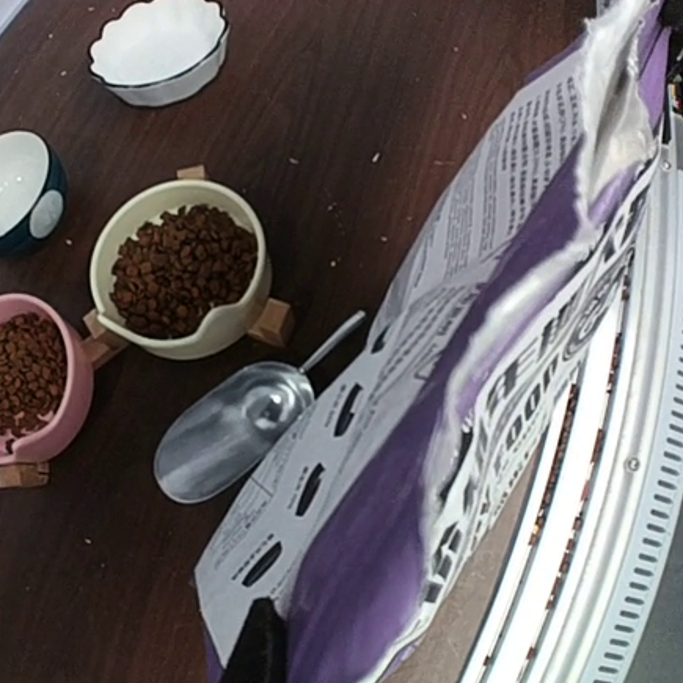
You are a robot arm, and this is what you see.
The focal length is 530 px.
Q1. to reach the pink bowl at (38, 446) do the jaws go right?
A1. No.

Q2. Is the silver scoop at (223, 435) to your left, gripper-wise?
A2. Yes.

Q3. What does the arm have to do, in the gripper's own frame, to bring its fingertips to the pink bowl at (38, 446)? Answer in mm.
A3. The hand-frame displacement from the fingertips to the pink bowl at (38, 446) is 168 mm left, 110 mm down and 209 mm forward.

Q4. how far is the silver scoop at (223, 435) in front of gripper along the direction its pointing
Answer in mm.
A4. Measured along the approach axis, the fingertips are short of the silver scoop at (223, 435) by 217 mm.

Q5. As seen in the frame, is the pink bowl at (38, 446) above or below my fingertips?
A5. In the frame, the pink bowl at (38, 446) is above the fingertips.

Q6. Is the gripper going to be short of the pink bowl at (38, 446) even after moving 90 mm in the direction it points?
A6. Yes.

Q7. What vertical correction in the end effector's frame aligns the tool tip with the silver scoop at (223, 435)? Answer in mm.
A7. The gripper's vertical error to the silver scoop at (223, 435), expressed in its own frame, is 101 mm down.

